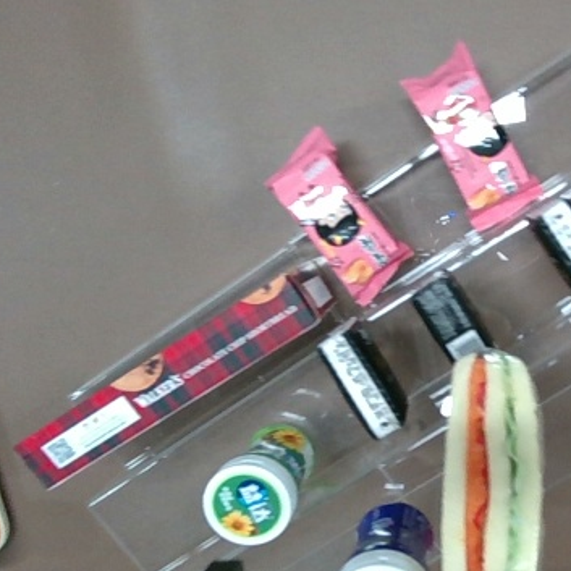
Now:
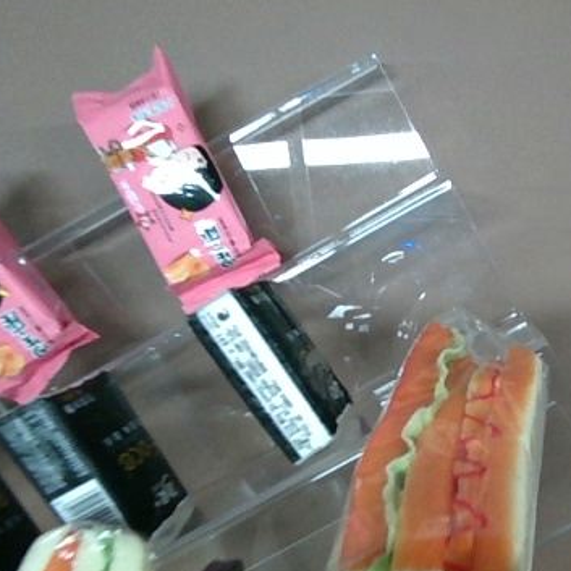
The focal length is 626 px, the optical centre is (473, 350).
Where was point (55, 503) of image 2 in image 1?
[449, 346]
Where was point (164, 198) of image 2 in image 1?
[470, 149]
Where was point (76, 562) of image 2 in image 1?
[488, 370]
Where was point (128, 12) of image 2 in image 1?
[411, 18]
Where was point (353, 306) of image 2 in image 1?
out of view
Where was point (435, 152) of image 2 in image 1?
out of view
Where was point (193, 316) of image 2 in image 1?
[539, 218]
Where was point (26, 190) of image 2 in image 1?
[340, 154]
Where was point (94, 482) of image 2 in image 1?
[473, 332]
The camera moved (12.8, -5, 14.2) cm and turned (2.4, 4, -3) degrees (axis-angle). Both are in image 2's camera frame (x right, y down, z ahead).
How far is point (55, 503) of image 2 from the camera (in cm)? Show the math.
Same point in image 1: (449, 346)
Lens distortion: small
Corrected for the turn = (449, 346) rotated by (-2.4, -4, 3) degrees = (405, 370)
Parallax in x = 405 - 55 = 350 px
Pixels from centre = 405 - 473 = -68 px
Depth = (focal length * move right - pixels from centre * move ahead) / parallax = (626 * 12.8 - (-68) * 14.2) / 350 = (8012.8 - (-965.6)) / 350 = 8978.4 / 350 = 25.7 cm
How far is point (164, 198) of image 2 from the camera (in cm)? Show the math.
Same point in image 1: (470, 149)
Lens distortion: small
Corrected for the turn = (470, 149) rotated by (-2.4, -4, 3) degrees = (436, 176)
Parallax in x = 436 - 164 = 272 px
Pixels from centre = 436 - 473 = -37 px
Depth = (focal length * move right - pixels from centre * move ahead) / parallax = (626 * 12.8 - (-37) * 14.2) / 272 = (8012.8 - (-525.4)) / 272 = 8538.2 / 272 = 31.4 cm
